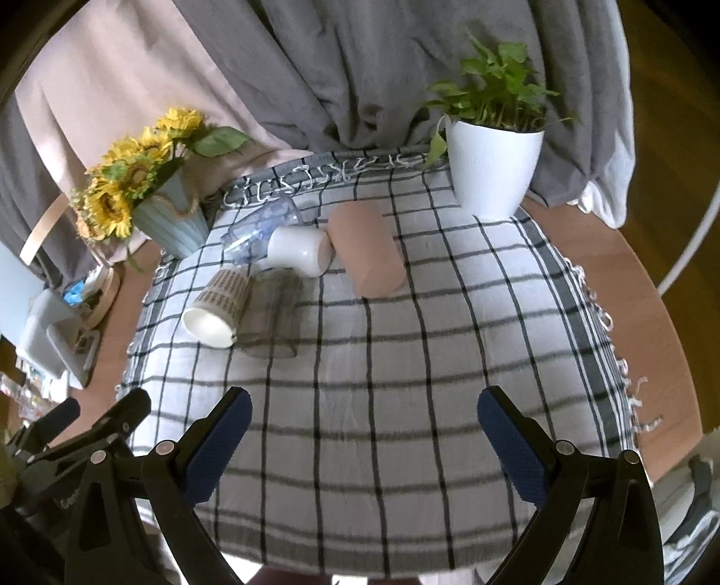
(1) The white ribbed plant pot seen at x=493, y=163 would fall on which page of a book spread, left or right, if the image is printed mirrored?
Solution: left
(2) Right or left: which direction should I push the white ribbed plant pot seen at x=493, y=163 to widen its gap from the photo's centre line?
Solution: right
